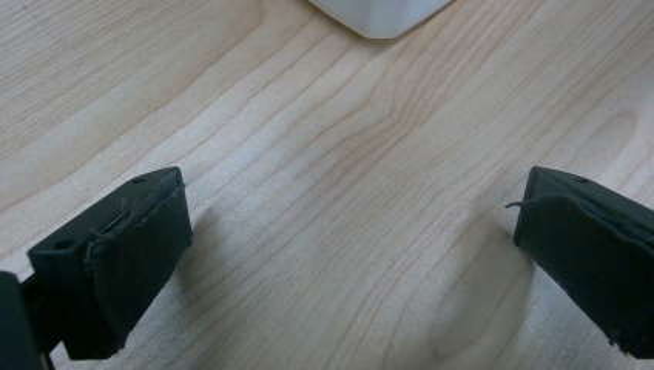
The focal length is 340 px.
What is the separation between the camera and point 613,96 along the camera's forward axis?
118mm

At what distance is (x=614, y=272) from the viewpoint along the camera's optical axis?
6.2cm

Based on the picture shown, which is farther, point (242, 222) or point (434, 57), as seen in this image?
point (434, 57)

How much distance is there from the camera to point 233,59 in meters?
0.128

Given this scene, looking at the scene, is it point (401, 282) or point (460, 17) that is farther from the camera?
point (460, 17)

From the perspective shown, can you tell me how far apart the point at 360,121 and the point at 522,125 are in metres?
0.056

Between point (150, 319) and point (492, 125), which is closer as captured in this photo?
point (150, 319)

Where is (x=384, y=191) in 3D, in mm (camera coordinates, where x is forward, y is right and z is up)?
(107, 18, -2)

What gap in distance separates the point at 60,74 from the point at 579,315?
19.2 centimetres

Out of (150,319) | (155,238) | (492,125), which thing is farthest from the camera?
(492,125)

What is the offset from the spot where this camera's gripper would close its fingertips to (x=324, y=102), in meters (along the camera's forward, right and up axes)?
(0.008, -0.011, 0.032)

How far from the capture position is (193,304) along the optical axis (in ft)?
0.312

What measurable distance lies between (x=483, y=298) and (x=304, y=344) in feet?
0.170

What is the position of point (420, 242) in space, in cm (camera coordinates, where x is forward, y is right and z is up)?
(10.1, 2.8, -1.7)

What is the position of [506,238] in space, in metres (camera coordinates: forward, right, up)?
(0.101, 0.054, -0.016)

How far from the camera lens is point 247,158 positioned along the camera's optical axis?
11.2cm

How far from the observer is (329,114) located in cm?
11.8

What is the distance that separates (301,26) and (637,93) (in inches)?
4.94

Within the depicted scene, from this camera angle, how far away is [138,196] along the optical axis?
0.071 m

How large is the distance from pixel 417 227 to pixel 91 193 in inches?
4.14

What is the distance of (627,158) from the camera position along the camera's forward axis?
0.109 metres

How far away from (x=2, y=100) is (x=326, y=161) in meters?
0.122

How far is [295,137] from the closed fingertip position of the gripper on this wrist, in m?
0.028

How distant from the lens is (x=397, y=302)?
94 mm

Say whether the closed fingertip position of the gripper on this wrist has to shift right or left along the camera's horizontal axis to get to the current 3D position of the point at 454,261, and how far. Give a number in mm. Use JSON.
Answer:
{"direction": "right", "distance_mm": 28}

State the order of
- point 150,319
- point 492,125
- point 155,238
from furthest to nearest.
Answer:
point 492,125, point 150,319, point 155,238

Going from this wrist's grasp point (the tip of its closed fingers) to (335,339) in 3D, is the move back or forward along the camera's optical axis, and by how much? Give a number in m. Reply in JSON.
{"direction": "back", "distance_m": 0.021}
